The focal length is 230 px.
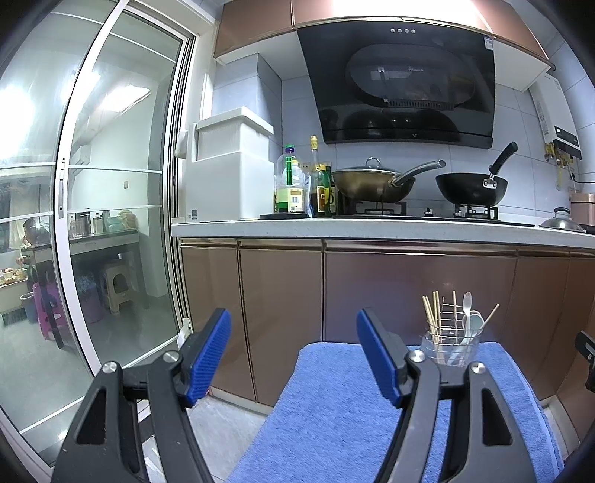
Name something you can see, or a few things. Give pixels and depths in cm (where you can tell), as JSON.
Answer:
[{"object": "towel", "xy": [334, 416], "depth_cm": 33.7}, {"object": "glass sliding door", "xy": [111, 223]}]

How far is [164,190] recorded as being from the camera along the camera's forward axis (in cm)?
89.9

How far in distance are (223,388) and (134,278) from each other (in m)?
0.61

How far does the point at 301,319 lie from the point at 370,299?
0.678ft

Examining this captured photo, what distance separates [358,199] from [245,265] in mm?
464

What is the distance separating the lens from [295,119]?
110.4 centimetres

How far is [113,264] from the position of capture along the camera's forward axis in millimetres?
709

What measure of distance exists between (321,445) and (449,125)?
121.9 centimetres

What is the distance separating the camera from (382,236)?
51.7 cm

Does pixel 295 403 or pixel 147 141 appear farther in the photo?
pixel 147 141

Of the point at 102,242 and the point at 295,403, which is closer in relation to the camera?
the point at 295,403

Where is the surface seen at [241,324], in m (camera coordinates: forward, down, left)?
(0.716, 0.245, 0.176)

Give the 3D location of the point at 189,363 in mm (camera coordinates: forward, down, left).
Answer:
(72, 43, 40)

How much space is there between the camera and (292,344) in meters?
0.66

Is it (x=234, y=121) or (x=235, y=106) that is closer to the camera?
(x=234, y=121)

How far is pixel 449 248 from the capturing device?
46.7 centimetres

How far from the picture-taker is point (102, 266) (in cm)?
65.3

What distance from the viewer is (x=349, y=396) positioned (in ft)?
1.27
